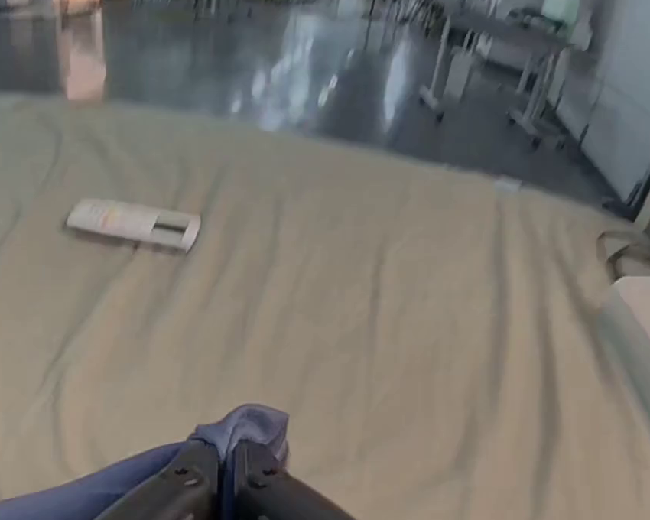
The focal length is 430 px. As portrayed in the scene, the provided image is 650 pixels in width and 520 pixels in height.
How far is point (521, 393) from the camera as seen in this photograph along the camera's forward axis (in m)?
0.403

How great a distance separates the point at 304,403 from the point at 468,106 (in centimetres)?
338.4

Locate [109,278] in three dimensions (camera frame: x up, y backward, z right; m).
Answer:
(-0.019, -0.405, -0.218)

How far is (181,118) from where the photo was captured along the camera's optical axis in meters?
0.766

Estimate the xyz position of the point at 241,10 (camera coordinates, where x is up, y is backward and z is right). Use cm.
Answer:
(347.2, -535.0, -100.3)

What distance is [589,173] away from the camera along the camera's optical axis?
2.672m

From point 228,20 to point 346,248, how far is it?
5.198 metres

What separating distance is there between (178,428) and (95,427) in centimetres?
6.5

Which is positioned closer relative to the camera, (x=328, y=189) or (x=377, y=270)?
(x=377, y=270)

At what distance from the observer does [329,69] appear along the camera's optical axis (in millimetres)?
3400

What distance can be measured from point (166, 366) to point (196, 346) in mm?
35

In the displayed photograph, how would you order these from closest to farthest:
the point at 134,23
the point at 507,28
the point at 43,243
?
the point at 43,243, the point at 507,28, the point at 134,23

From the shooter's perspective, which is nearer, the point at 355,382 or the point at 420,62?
the point at 355,382

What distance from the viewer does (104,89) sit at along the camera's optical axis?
7.879 ft

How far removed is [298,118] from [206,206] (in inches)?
75.90

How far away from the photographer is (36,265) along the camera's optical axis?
395mm

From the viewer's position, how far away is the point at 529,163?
2.513m

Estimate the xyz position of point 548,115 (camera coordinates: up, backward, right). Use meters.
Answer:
(1.286, -3.624, 2.113)

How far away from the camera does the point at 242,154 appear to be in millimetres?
683

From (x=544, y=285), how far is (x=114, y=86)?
9.052ft

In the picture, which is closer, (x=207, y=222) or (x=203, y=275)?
(x=203, y=275)

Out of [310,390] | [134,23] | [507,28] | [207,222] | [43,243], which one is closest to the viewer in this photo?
[310,390]

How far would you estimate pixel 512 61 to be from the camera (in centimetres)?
485.0
